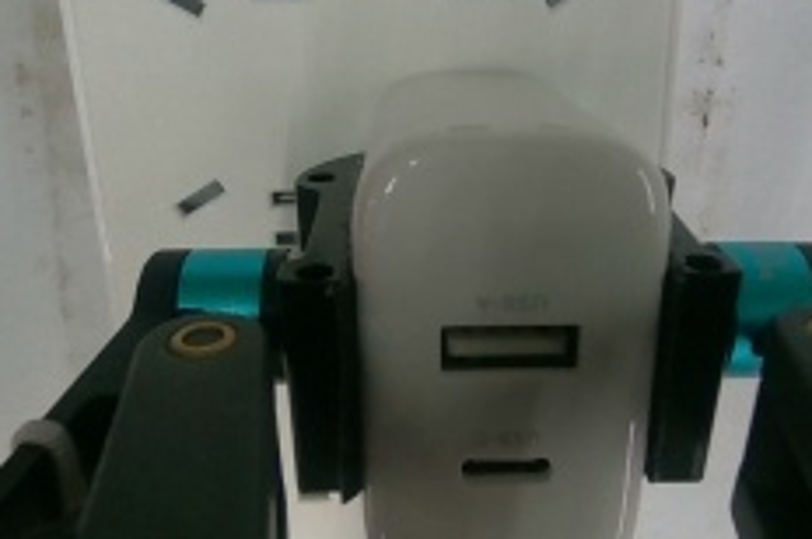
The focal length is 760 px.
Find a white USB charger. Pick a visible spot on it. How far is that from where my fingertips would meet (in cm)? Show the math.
Where the fingertips would meet: at (475, 302), depth ≈ 11.2 cm
White USB charger: at (502, 379), depth ≈ 8.7 cm
Forward = object depth - fingertip depth = 8.7 - 11.2 = -2.5 cm
Right of the fingertips ≈ 0.1 cm
Down from the fingertips ≈ 0.7 cm
Total distance = sqrt(forward^2 + right^2 + down^2) = sqrt((-2.5)^2 + 0.1^2 + 0.7^2) = 2.6 cm
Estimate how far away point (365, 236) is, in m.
0.083
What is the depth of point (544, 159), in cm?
7.9
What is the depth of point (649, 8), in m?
0.105
